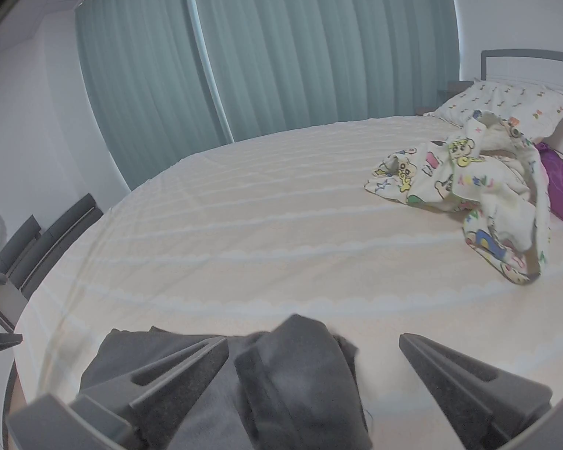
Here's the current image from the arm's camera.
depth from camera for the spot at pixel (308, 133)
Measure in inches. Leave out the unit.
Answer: 34.1
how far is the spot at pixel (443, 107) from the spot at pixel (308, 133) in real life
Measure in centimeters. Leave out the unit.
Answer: 76.1
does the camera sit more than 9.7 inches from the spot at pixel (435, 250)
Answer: No.
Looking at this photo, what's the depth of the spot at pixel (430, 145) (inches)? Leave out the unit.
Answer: 8.5
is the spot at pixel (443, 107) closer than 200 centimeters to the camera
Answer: Yes.
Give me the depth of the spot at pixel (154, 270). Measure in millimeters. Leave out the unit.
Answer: 273
